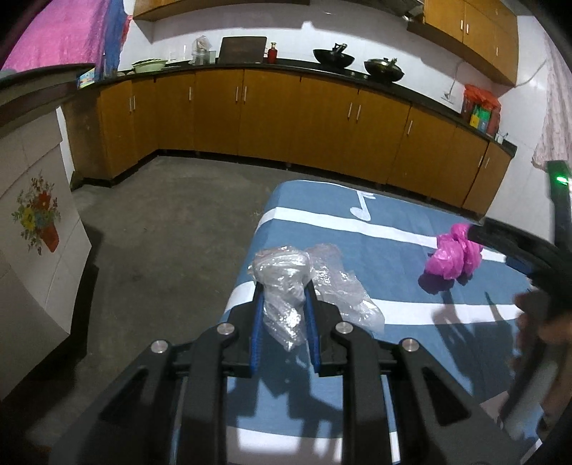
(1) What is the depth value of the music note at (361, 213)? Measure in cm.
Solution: 30.6
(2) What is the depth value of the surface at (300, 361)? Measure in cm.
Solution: 13.9
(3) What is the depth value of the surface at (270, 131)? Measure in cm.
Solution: 135.4
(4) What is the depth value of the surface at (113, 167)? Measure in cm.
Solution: 106.7
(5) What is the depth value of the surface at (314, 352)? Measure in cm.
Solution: 6.7
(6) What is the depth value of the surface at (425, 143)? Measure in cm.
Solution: 120.9
